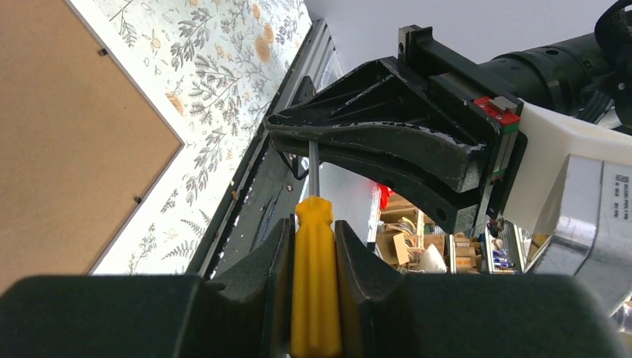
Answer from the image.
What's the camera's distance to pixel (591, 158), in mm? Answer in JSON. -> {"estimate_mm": 114}
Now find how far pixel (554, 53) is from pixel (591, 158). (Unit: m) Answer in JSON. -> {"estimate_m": 0.089}
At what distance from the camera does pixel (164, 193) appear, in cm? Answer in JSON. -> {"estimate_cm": 29.4}
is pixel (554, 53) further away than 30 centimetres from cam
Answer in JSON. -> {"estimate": false}
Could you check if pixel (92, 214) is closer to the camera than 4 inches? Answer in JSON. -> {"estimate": false}
